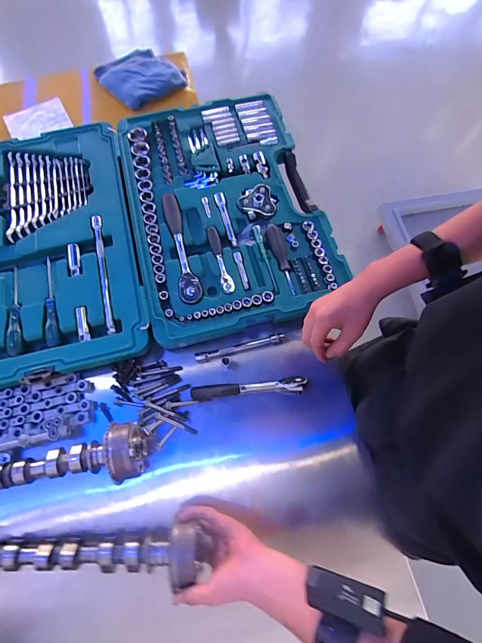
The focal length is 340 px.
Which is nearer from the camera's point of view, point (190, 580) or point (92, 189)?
point (190, 580)

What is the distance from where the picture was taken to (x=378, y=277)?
448 mm

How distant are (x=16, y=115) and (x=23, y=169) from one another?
26.2cm

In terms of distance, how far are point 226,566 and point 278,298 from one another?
397 mm

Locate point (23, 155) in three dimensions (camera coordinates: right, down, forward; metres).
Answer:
(-0.483, -0.369, 0.692)

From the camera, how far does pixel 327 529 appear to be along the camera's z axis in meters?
0.778

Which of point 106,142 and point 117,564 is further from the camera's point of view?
point 106,142

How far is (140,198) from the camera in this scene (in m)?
0.669

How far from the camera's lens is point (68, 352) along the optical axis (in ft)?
1.810

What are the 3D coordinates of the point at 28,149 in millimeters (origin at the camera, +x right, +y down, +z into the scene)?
(-473, -381, 692)

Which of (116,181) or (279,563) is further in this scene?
(116,181)

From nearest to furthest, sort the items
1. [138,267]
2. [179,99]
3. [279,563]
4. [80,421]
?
[279,563]
[80,421]
[138,267]
[179,99]

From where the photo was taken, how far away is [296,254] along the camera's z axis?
64.5 centimetres

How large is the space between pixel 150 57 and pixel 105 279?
69.9 cm

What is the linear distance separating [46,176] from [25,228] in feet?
0.463

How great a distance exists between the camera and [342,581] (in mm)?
340

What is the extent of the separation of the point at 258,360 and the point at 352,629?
381mm

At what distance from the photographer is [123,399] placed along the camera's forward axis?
576 mm

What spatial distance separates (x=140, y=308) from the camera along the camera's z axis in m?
0.587

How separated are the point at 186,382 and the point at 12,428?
0.976 feet

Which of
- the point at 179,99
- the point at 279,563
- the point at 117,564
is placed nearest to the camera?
the point at 279,563

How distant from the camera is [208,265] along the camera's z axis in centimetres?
63.0

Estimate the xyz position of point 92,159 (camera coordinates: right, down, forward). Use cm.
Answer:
(-32.9, -35.7, 70.0)
